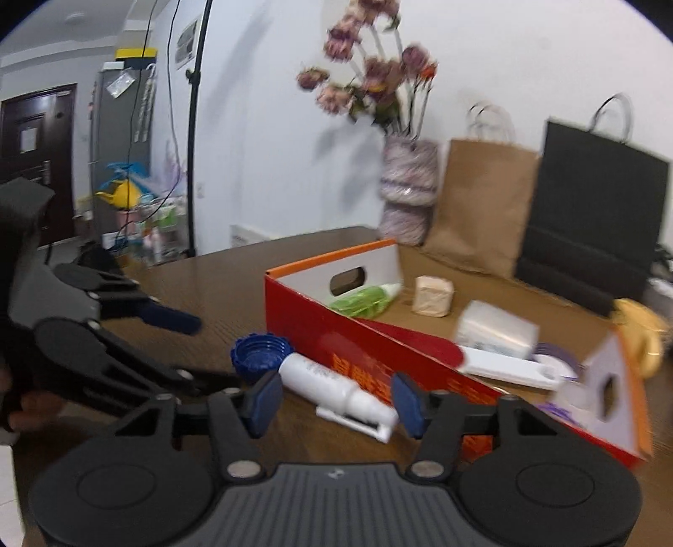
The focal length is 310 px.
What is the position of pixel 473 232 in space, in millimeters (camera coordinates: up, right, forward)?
(144, 272, 575)

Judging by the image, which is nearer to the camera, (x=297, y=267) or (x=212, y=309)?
(x=297, y=267)

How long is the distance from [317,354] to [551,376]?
228 millimetres

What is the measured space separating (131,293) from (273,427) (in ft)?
0.493

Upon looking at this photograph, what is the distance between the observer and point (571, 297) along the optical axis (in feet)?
1.419

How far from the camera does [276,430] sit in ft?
0.697

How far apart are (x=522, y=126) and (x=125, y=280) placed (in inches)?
27.95

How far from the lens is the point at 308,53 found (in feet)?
2.613

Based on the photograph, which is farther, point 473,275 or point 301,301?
point 473,275

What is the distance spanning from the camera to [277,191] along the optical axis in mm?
1089

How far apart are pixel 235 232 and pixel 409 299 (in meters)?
1.159

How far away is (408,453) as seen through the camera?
0.200 metres

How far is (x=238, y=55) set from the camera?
1030 mm

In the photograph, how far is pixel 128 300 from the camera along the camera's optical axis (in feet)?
0.640

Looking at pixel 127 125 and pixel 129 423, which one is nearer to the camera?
pixel 129 423

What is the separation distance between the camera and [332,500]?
4.8 centimetres

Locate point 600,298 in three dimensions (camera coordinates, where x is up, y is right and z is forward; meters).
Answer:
(0.010, 0.444, 0.392)

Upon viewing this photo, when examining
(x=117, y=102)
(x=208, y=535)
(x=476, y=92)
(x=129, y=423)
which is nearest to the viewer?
(x=208, y=535)

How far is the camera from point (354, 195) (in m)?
0.861

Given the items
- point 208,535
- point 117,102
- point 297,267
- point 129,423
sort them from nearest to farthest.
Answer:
point 208,535 → point 129,423 → point 297,267 → point 117,102

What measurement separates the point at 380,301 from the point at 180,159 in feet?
6.334

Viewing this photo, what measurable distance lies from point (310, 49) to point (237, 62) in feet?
1.667

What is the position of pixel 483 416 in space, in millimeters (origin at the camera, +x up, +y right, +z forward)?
(-34, 44, 83)
